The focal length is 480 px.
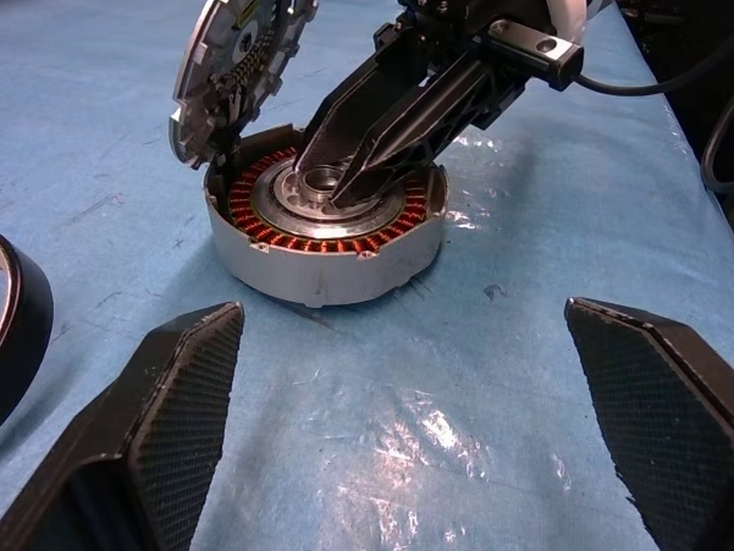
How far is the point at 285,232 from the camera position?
6.69 inches

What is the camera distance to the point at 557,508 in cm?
12.7

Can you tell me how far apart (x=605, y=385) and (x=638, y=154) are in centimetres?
23.1

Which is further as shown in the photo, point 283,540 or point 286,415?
point 286,415

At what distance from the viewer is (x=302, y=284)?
6.27 inches

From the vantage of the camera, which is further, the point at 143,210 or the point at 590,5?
the point at 143,210

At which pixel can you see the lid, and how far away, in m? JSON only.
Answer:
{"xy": [238, 58], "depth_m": 0.164}

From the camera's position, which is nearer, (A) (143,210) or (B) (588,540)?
(B) (588,540)

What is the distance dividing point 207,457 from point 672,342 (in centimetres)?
7.9

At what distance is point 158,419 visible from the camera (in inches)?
2.57

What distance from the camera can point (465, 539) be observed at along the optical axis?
12.1 centimetres

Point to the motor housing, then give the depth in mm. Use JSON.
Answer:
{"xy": [327, 235], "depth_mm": 167}

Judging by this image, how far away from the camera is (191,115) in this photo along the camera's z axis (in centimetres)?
14.5

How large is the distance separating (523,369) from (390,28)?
141mm

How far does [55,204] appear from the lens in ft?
0.714

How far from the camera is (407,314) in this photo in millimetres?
176

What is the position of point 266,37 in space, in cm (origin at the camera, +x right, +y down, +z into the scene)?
(-3.7, -8.8, 17.6)

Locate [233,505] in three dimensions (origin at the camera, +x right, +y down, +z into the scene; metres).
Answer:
(-0.035, 0.061, 0.126)

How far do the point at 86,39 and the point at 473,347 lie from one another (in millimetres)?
397
